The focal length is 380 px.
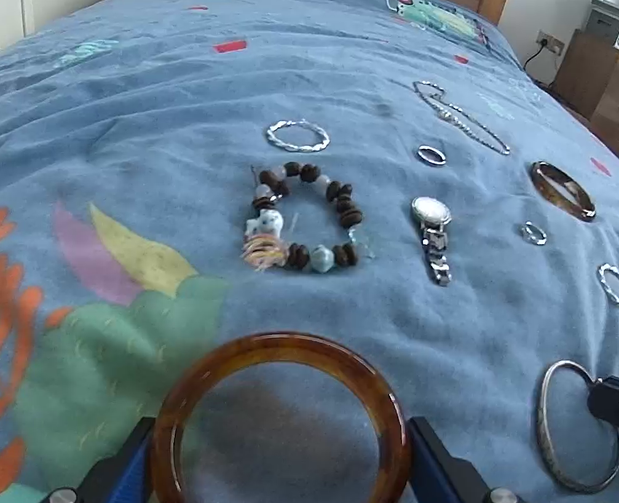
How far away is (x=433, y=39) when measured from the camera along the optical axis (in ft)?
2.70

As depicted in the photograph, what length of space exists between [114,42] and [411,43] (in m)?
0.54

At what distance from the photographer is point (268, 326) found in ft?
0.45

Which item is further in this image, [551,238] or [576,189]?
[576,189]

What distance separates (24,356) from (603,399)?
0.26 meters

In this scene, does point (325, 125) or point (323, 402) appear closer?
point (323, 402)

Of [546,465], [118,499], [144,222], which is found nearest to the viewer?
[118,499]

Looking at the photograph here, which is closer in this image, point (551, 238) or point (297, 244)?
point (297, 244)

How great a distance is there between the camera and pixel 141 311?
131 millimetres

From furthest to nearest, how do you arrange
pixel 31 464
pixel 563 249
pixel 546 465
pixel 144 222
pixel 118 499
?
pixel 563 249 > pixel 144 222 > pixel 546 465 > pixel 31 464 > pixel 118 499

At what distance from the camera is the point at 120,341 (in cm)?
12.0

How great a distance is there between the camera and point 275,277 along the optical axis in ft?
0.51

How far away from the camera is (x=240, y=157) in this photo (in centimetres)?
21.0

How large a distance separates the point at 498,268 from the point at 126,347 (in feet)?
0.61

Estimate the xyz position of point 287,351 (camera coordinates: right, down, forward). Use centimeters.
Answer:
(-0.7, 3.0, 11.2)

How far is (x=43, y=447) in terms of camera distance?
0.09m

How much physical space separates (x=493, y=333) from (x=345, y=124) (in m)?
0.18

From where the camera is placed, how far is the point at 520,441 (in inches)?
4.86

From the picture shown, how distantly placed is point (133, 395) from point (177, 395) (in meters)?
0.02

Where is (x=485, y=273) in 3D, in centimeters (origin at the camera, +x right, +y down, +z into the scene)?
(9.4, 0.9, 18.7)

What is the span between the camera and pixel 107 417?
0.10 metres

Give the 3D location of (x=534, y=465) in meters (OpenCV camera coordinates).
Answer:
(0.095, 0.082, 0.116)

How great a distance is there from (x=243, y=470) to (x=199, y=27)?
53.8cm
